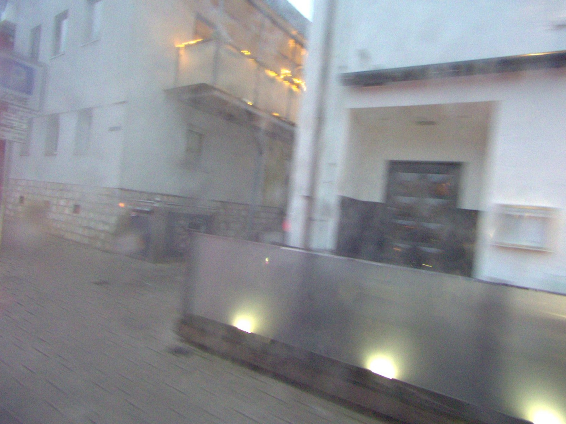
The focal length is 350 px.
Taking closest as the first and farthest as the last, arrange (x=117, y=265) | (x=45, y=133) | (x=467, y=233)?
1. (x=467, y=233)
2. (x=117, y=265)
3. (x=45, y=133)

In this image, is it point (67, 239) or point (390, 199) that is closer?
point (390, 199)

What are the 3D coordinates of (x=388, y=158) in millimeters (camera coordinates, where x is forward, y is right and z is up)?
(5853, 1776, 861)

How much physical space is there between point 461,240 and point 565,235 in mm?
1501

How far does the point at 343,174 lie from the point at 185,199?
563 cm

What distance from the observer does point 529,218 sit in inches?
159

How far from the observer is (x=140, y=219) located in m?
7.97

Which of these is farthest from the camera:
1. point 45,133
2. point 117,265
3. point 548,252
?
point 45,133

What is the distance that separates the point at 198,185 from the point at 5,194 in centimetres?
794

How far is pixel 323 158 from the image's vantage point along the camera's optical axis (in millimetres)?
5337

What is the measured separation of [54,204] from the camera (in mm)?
10141

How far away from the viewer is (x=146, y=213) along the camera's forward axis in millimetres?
7969

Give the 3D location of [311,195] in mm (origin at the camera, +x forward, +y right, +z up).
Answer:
(5265, 441, 230)

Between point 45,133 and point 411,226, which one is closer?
point 411,226

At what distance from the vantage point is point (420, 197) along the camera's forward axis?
224 inches

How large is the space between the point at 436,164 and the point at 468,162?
0.45 metres

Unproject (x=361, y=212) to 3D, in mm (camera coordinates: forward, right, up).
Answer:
(5978, 1350, -11)

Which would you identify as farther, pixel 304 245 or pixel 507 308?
pixel 304 245

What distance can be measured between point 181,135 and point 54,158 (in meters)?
4.14

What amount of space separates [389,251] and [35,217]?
35.1 feet

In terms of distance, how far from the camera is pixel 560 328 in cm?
373

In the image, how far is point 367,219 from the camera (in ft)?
19.6

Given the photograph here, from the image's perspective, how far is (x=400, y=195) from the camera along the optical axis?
5.78m
